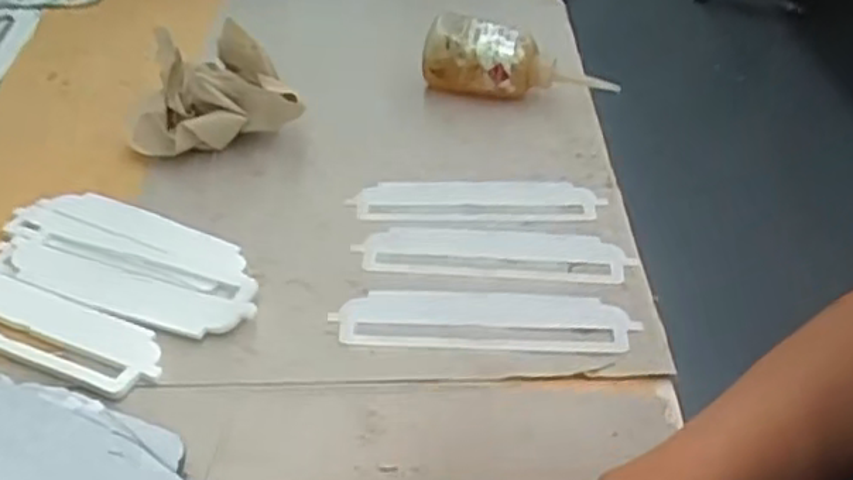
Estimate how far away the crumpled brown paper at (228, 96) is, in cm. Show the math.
Edges: (138, 108), (305, 108)
Physical size ≈ 13.6 cm
Apparent size = 305 − 138 = 167 px
Focal length ≈ 850 px
Distance = focal length × physical size / apparent size = 850 × 13.6 / 167 = 69.2 cm
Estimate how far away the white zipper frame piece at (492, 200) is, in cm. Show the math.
Edges: (345, 202), (608, 202)
Physical size ≈ 20.1 cm
Apparent size = 608 − 345 = 263 px
Distance = focal length × physical size / apparent size = 850 × 20.1 / 263 = 65.0 cm
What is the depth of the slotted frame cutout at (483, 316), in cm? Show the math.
Edges: (327, 314), (642, 327)
Physical size ≈ 20.1 cm
Apparent size = √((642 − 327)² + (327 − 314)²) = 315 px
Distance = focal length × physical size / apparent size = 850 × 20.1 / 315 = 54.2 cm
